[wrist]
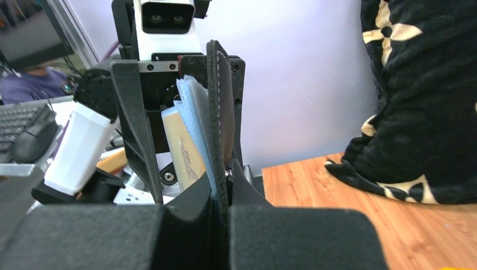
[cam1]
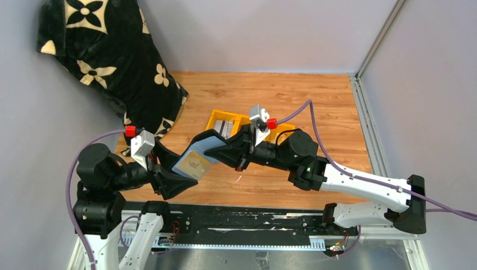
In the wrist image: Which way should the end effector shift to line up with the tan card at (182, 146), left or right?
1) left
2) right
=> 1
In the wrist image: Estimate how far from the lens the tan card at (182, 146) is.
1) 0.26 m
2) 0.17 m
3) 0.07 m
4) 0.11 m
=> 2
